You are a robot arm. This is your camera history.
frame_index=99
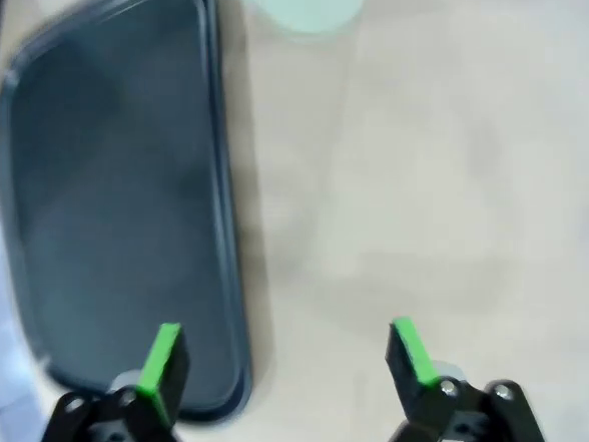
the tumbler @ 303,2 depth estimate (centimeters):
20
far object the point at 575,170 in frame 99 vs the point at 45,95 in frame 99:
point at 45,95 in frame 99
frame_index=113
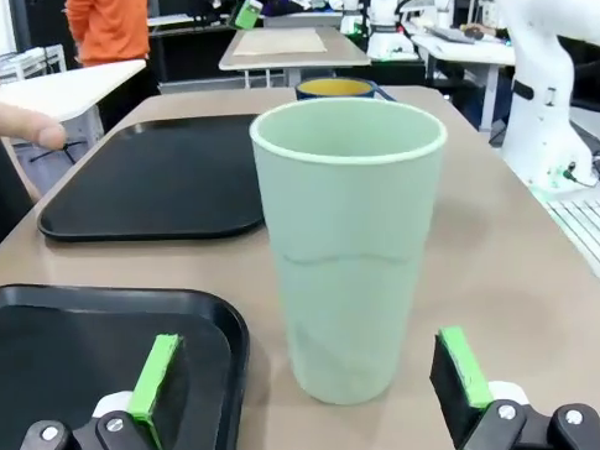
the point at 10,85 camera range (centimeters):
127
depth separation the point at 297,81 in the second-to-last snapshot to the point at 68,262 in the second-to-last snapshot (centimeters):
6
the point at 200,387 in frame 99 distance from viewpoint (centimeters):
25
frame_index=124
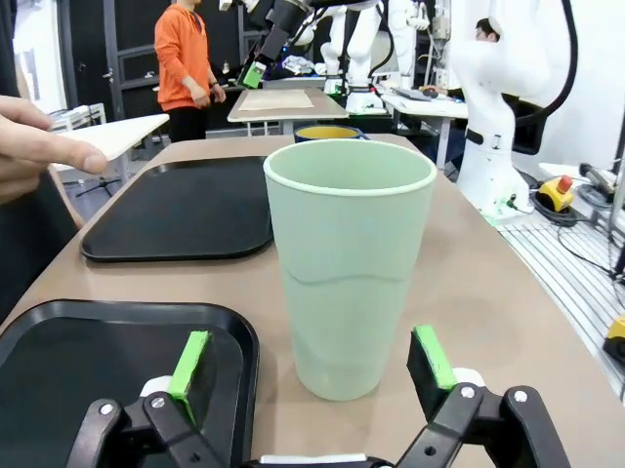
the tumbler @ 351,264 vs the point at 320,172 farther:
point at 320,172
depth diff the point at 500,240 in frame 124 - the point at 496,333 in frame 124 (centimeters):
14
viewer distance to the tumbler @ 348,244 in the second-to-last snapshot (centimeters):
18
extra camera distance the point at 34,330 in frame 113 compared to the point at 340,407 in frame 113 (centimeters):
5
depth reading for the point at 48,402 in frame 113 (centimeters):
24
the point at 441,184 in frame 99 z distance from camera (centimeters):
20
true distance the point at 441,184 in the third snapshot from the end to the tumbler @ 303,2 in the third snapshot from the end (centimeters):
14
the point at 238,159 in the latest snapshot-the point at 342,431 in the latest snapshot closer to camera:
point at 342,431 in the latest snapshot
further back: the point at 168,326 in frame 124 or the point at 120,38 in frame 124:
point at 120,38 in frame 124
